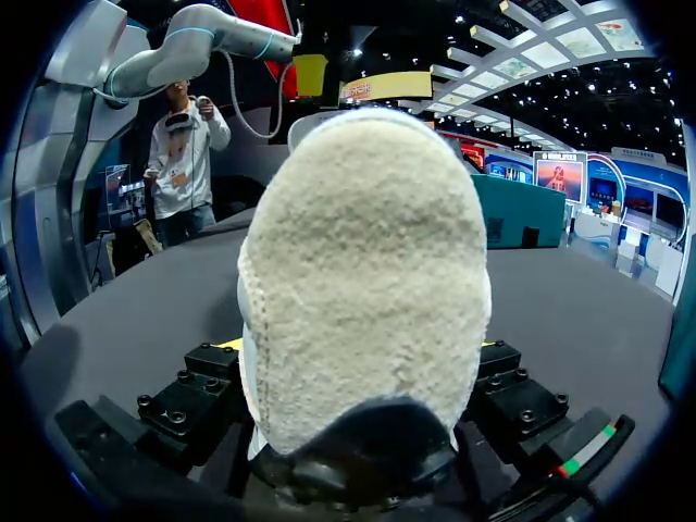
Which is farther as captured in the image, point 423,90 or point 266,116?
point 423,90

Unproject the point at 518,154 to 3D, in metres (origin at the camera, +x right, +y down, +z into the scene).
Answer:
(4.572, -2.619, 4.642)

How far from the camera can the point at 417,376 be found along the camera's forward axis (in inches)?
1.78

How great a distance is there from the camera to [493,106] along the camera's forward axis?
447.4 cm

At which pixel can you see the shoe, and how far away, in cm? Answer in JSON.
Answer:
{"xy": [365, 250], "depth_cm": 5.0}

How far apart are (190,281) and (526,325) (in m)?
0.38

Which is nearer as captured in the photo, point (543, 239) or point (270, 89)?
point (543, 239)

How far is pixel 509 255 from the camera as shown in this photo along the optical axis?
35.8 cm

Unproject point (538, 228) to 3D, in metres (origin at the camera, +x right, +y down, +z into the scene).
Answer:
(0.422, -0.050, 0.387)

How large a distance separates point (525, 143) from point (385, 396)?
7702mm

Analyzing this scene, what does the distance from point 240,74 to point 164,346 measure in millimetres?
3594

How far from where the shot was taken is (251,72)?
89.31 inches

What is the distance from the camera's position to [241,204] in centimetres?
246.0

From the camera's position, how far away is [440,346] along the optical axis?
0.05m

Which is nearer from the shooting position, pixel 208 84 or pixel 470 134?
pixel 208 84

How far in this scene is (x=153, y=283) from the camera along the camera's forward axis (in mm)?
222

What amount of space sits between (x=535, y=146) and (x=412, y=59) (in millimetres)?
4449

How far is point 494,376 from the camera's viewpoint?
2.47 inches
